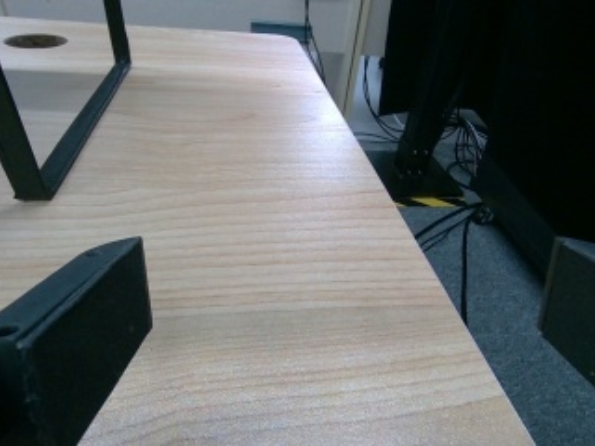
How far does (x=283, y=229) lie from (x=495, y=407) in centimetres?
6.9

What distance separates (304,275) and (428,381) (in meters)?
0.039

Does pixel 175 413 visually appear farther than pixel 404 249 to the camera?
No

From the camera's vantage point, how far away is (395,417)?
2.96 inches

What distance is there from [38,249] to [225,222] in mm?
48

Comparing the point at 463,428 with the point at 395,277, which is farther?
the point at 395,277

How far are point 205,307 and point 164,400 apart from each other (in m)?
0.023

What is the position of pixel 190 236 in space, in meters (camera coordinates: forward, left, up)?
(0.113, 0.029, -0.004)

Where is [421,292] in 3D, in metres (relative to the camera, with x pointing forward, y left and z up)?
(0.102, -0.032, -0.018)

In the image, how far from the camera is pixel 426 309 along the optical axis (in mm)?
98

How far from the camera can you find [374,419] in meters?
0.075

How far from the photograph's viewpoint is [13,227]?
0.361ft

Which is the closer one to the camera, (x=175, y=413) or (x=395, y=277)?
(x=175, y=413)

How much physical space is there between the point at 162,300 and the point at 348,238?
0.176ft

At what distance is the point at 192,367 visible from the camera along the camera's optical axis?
81 millimetres

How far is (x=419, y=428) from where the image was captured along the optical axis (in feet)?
0.242

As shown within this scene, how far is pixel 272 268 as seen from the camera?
105 millimetres

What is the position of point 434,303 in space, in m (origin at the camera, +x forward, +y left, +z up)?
(0.099, -0.034, -0.020)

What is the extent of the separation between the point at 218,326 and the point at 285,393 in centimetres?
2.1

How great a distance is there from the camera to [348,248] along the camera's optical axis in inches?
4.50

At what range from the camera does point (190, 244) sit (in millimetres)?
110
